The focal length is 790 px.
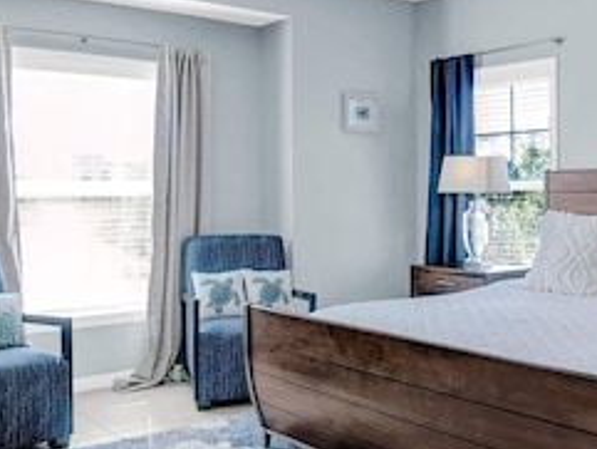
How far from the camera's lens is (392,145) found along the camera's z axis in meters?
6.11

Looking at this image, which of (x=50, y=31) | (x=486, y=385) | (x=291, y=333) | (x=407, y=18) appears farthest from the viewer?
(x=407, y=18)

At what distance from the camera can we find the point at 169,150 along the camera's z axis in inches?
211

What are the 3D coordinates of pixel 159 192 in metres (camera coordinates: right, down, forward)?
(-0.92, -0.21, 5.35)

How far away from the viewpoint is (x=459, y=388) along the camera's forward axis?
276 cm

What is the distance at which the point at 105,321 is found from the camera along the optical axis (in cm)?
525

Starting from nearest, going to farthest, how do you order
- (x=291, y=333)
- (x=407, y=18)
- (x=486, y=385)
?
1. (x=486, y=385)
2. (x=291, y=333)
3. (x=407, y=18)

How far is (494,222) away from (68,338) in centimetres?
311

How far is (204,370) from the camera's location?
463cm

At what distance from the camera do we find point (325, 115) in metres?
5.71

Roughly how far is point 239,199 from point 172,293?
0.90 metres

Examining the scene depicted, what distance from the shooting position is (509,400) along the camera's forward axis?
2570 millimetres

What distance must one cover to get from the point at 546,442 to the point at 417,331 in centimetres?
83

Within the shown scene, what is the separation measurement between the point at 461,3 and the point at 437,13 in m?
0.25

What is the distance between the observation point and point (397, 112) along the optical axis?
6119 mm

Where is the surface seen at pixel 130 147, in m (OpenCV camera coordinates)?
(-1.12, -0.52, 5.42)

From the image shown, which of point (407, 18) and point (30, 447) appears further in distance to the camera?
point (407, 18)

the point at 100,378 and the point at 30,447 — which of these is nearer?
the point at 30,447

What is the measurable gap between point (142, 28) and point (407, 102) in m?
2.10

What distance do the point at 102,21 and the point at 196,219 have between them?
1428 mm

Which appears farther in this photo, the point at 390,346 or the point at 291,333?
the point at 291,333

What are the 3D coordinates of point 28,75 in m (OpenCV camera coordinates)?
(-1.66, -0.92, 5.01)

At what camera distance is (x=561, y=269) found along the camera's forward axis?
4303 millimetres
